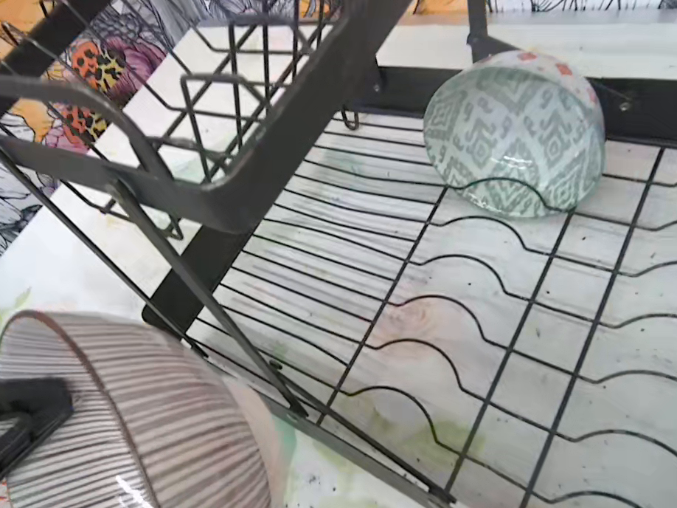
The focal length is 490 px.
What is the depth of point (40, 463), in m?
0.18
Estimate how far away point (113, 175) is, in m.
0.16
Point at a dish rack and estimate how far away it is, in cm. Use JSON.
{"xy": [661, 380], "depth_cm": 26.6}
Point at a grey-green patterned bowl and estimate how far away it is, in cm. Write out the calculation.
Position in the image: (514, 122)
Edge pixels: (514, 51), (514, 217)
Size in the image = 217 - 51 = 166 px
Actual size ≈ 11.4 cm
Depth = focal length * actual size / size in the image = 490 * 11.4 / 166 = 33.7 cm
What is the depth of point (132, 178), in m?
0.15
